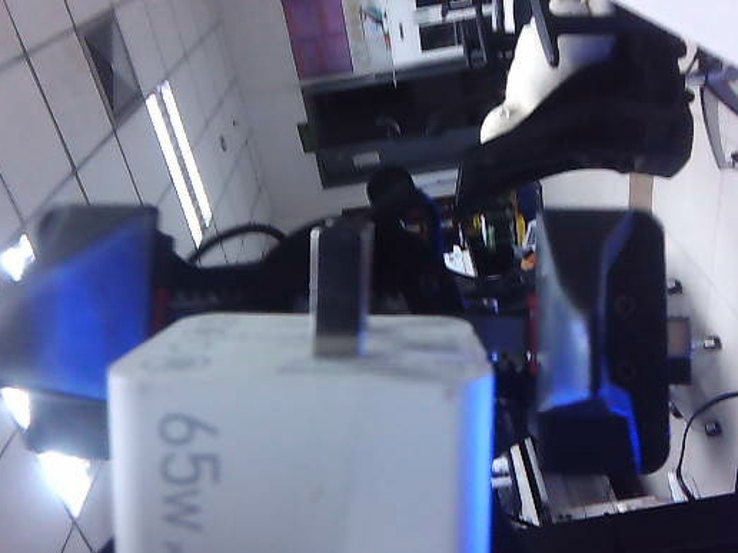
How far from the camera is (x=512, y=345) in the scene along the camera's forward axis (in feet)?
0.563

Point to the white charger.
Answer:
(303, 467)

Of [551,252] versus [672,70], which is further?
[672,70]

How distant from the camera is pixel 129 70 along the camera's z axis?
4.252 metres

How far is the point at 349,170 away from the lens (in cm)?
685.9

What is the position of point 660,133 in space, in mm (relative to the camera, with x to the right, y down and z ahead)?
(832, -409, 1835)

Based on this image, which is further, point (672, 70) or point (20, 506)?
point (20, 506)

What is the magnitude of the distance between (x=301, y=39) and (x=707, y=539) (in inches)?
255.84

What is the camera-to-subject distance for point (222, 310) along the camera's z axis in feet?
0.576

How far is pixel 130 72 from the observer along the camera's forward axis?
14.018ft

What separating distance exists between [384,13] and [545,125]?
4.881 m

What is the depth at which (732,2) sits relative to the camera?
63.8 cm

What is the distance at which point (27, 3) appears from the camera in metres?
3.202

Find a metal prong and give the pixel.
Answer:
[341, 286]

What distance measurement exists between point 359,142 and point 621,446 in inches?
266.46

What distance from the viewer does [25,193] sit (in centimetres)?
304.1

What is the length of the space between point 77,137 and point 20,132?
49.6 centimetres

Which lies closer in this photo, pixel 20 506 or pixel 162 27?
pixel 20 506

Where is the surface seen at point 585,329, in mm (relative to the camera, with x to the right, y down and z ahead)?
(35, 9, 105)
